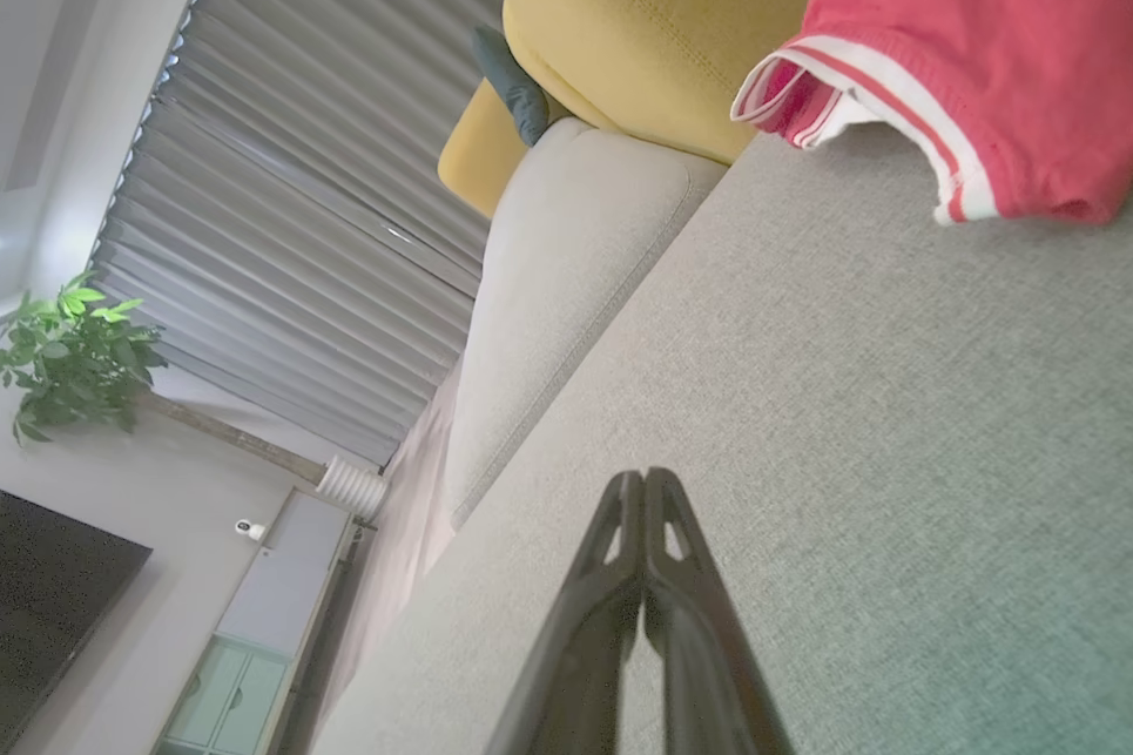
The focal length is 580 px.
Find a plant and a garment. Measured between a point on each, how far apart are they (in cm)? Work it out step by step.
Plant: pixel (74, 354), depth ≈ 272.1 cm
Garment: pixel (1015, 79), depth ≈ 15.2 cm
Difference in the image plane ≈ 287.0 cm
Depth difference = 272.1 − 15.2 = 256.9 cm
Straight-line distance = √(difference in the image plane² + depth difference²) = √(287.0² + 256.9²) = 385.2 cm
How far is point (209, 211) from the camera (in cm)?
335.7
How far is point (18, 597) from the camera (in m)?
2.126
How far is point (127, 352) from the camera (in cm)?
282.8
